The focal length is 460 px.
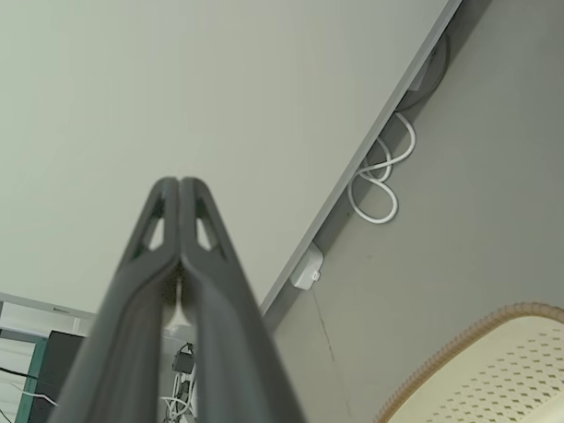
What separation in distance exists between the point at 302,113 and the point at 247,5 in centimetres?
20.5

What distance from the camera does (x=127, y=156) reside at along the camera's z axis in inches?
28.94

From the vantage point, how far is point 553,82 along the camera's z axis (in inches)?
24.77

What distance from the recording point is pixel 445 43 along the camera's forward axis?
31.68 inches

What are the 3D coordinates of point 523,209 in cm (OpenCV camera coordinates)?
(29.6, -0.5, 62.9)

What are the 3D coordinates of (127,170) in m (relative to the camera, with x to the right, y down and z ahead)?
(-0.268, -0.070, 0.751)

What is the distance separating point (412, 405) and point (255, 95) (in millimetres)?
473

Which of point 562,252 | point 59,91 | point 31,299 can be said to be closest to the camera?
point 562,252

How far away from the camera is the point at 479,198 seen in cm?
69.2

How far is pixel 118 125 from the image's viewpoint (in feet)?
2.29

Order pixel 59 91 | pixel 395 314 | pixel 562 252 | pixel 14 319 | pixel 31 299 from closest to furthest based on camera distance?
pixel 562 252 < pixel 59 91 < pixel 395 314 < pixel 31 299 < pixel 14 319

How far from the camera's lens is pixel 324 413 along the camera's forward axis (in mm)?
874

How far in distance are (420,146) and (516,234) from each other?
0.24 m

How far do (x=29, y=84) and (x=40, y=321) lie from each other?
2067 millimetres

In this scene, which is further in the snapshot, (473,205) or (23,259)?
(23,259)

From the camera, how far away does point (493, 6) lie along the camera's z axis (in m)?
0.74

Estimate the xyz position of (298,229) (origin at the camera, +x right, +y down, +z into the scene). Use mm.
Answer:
(28, 35, 917)

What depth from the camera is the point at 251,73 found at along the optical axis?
700 millimetres

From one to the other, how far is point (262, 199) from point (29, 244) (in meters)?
0.46

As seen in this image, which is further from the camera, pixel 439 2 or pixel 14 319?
pixel 14 319

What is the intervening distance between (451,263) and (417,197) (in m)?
0.13

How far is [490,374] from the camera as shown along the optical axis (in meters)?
0.50
